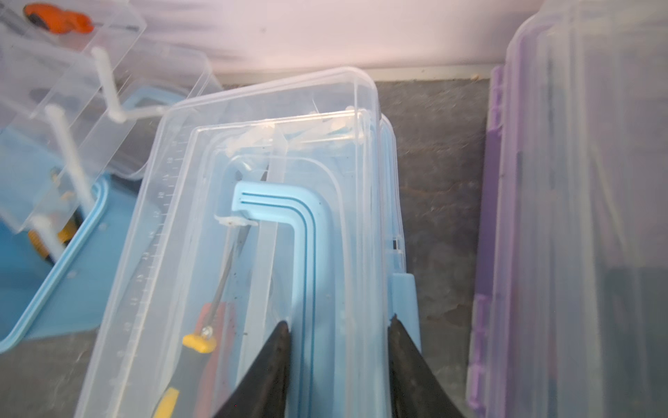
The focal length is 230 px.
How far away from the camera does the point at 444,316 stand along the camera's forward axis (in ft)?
0.621

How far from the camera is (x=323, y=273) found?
0.346 ft

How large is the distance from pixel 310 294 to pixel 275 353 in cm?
2.7

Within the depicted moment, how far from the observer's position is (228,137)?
0.484ft

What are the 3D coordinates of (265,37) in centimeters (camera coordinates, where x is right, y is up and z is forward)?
(-9.0, 20.4, 30.7)

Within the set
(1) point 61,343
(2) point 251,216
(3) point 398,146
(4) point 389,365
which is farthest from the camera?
(1) point 61,343

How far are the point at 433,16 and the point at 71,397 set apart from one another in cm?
54.3

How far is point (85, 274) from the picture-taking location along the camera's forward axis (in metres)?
0.226

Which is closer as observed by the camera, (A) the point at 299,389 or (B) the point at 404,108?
(A) the point at 299,389

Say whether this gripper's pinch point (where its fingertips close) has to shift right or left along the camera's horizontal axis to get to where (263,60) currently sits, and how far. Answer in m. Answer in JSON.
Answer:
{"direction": "left", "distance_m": 0.103}

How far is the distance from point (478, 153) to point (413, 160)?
60 mm

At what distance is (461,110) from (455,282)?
0.162 meters

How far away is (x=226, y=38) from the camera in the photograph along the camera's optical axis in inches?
12.60

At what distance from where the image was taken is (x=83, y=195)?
21.3 cm

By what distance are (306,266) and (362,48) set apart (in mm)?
281

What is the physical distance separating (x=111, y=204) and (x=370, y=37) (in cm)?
32.2

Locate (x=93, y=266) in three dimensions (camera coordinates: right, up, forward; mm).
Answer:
(-236, -57, 229)

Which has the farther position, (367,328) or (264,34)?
(264,34)

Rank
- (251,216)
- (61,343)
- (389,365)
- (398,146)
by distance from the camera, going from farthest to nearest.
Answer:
1. (61,343)
2. (398,146)
3. (251,216)
4. (389,365)

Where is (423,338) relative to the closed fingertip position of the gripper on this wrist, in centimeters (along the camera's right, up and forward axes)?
(7.1, -4.9, 9.3)

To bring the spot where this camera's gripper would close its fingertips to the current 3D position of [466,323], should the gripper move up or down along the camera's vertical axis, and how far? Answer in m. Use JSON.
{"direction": "down", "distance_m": 0.036}

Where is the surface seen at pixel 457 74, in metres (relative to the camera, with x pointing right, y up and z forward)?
(0.136, 0.133, 0.258)

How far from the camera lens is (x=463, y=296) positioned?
191mm

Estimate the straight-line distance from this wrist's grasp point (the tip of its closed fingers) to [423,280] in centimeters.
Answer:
13.1

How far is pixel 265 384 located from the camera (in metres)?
0.069

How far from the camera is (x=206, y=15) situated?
299 mm
